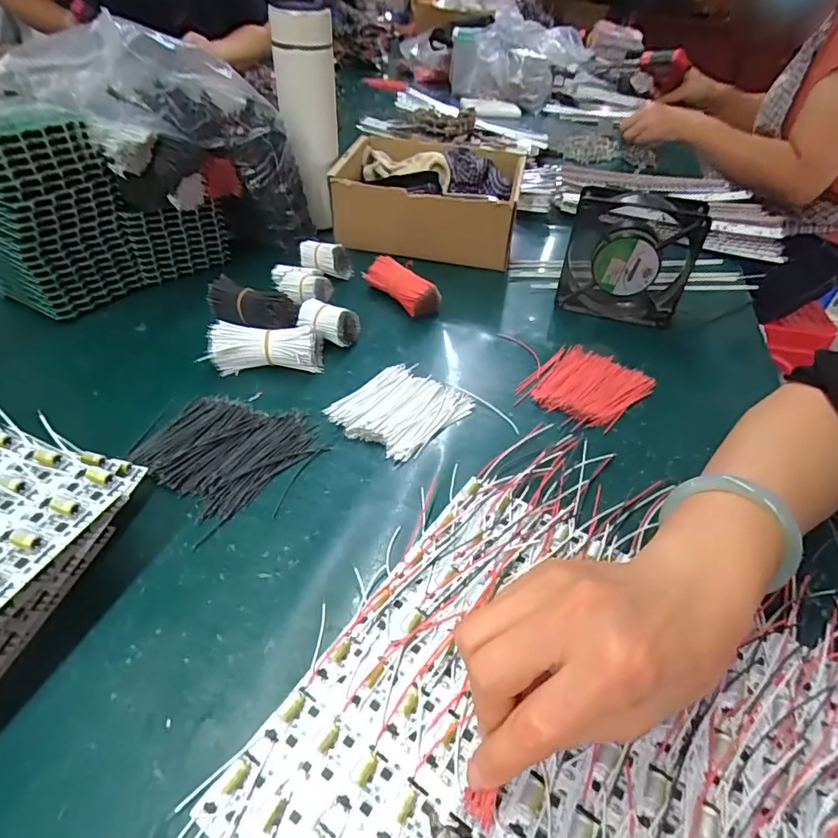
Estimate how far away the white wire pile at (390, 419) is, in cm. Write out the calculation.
Edge pixels: (324, 414), (474, 404)
Actual span ≈ 12.2 cm
Span in pixels = sqrt((474 - 324)^2 + (414 - 404)^2) = 150 px
Focal length ≈ 510 px
Depth = focal length * actual span / span in pixels = 510 * 12.2 / 150 = 41.5 cm
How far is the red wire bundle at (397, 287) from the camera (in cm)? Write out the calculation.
Edge pixels: (372, 263), (438, 312)
Actual span ≈ 8.6 cm
Span in pixels = sqrt((438 - 372)^2 + (312 - 263)^2) = 82 px
Depth = focal length * actual span / span in pixels = 510 * 8.6 / 82 = 53.5 cm
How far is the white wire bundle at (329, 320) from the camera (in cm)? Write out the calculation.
Edge pixels: (299, 308), (359, 334)
Actual span ≈ 6.2 cm
Span in pixels = sqrt((359 - 299)^2 + (334 - 308)^2) = 65 px
Depth = focal length * actual span / span in pixels = 510 * 6.2 / 65 = 48.6 cm
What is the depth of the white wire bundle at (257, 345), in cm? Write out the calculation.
Edge pixels: (207, 348), (323, 348)
Actual span ≈ 10.1 cm
Span in pixels = 323 - 207 = 116 px
Depth = focal length * actual span / span in pixels = 510 * 10.1 / 116 = 44.4 cm
